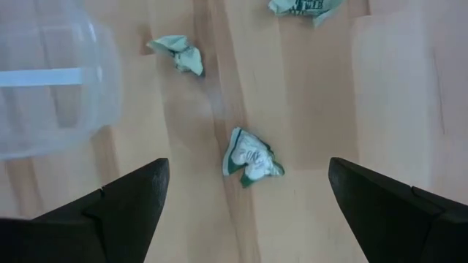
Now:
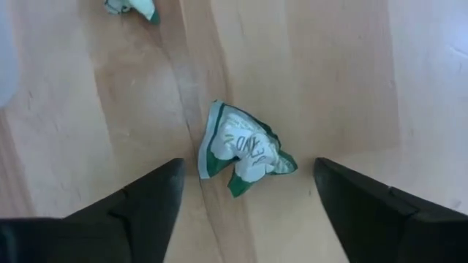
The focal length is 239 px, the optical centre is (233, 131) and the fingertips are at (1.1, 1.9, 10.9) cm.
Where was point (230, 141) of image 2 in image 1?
[243, 153]
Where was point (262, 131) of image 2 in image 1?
[264, 148]
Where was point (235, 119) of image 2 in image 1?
[247, 139]
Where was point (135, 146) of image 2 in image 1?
[186, 151]
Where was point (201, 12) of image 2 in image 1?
[231, 72]
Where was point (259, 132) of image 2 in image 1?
[262, 149]
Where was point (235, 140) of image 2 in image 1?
[245, 153]
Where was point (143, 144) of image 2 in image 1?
[191, 150]
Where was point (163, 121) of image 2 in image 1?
[203, 137]
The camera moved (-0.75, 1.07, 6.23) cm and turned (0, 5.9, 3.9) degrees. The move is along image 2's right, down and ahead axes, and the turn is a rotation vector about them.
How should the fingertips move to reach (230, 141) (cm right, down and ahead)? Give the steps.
Match in image 1: (243, 153)
Lens distortion: small
Corrected for the turn = (243, 153) rotated by (0, -5.9, -3.9) degrees = (220, 153)
Parallax in y = 153 - 141 = 12 px
Pixels from centre = 153 - 131 = 22 px
Depth = (focal length × move down - pixels from centre × move ahead) / parallax = (239 × 1.07 - 22 × 6.23) / 12 = (255.73 - 137.06) / 12 = 118.67 / 12 = 9.9 cm
Right of the camera = (x - centre x) × depth / focal length = (230 - 233) × 9.9 / 239 = -0.1 cm
Down from the camera = (y - centre y) × depth / focal length = (141 - 131) × 9.9 / 239 = 0.4 cm
From the fingertips = (right, down, depth) - fingertips = (-0.1, 0.4, 9.9) - (1.1, 1.9, 10.9) = (-1.2, -1.5, -1.0) cm
Between the fingers? maybe
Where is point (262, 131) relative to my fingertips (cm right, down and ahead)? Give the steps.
Match in image 1: (264, 148)
Lens distortion: small
Corrected for the turn = (264, 148) rotated by (0, -5.9, -3.9) degrees = (240, 147)
Parallax in x = 240 - 262 = -22 px
Pixels from centre = 240 - 233 = 7 px
Depth = (focal length × move right - pixels from centre × move ahead) / parallax = (239 × (-0.75) - 7 × 6.23) / (-22) = (-179.25 - 43.61) / (-22) = -222.86 / (-22) = 10.1 cm
Right of the camera = (x - centre x) × depth / focal length = (262 - 233) × 10.1 / 239 = 1.2 cm
Down from the camera = (y - centre y) × depth / focal length = (131 - 131) × 10.1 / 239 = 0.0 cm
From the fingertips = (right, down, depth) - fingertips = (1.2, 0.0, 10.1) - (1.1, 1.9, 10.9) = (0.1, -1.9, -0.8) cm
Between the fingers? no
